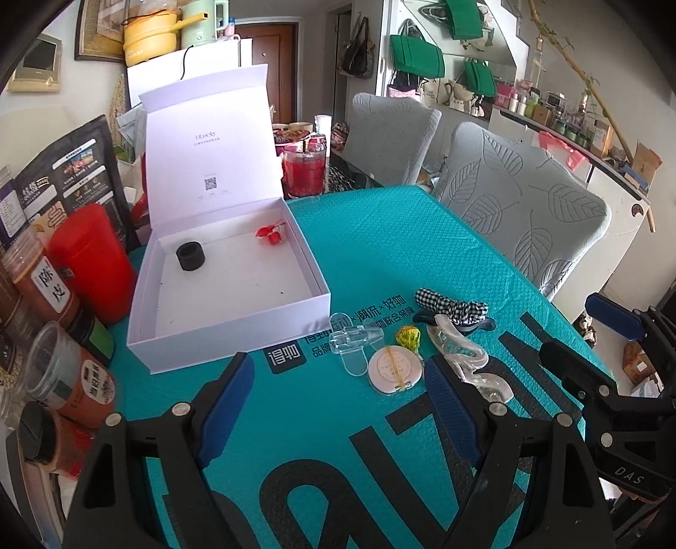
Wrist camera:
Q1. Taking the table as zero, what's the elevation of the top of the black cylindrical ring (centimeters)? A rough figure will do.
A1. Roughly 3 centimeters.

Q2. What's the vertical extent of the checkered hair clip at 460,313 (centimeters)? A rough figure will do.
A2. Roughly 5 centimeters.

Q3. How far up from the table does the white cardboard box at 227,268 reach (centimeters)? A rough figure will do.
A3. Roughly 25 centimeters.

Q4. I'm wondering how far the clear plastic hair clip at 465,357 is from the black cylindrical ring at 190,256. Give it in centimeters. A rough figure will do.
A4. Roughly 37 centimeters.

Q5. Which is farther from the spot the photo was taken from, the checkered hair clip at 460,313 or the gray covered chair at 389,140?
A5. The gray covered chair.

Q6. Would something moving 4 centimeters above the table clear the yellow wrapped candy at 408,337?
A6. Yes.

